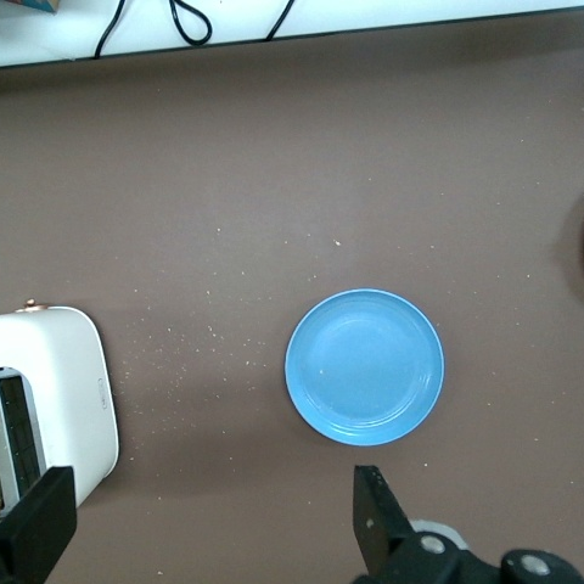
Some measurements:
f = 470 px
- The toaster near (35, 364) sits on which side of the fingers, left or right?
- Left for the toaster near (35, 364).
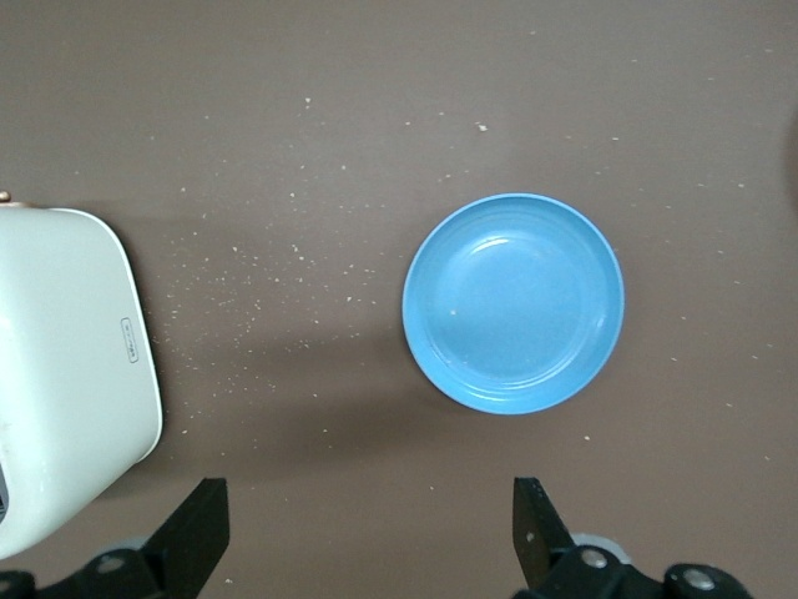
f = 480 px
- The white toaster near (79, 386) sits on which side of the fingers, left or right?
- Left for the white toaster near (79, 386).
